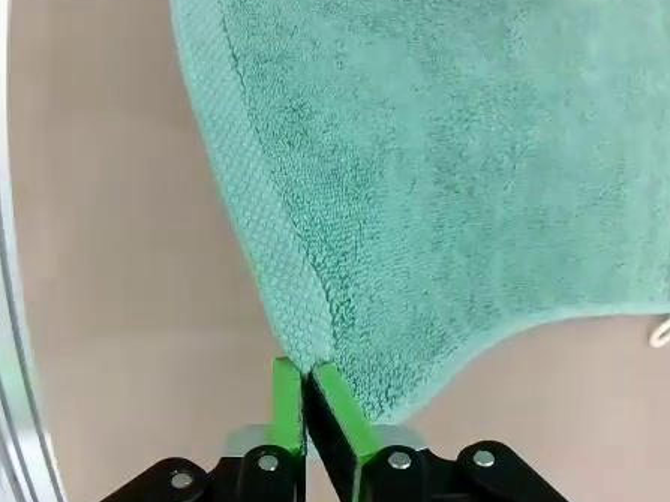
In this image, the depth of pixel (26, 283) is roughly 25.4cm.
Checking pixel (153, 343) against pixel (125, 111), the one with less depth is pixel (125, 111).
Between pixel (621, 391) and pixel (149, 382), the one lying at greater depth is pixel (621, 391).
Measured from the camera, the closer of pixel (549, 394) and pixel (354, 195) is pixel (354, 195).
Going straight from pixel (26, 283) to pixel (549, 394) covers 32.4cm.
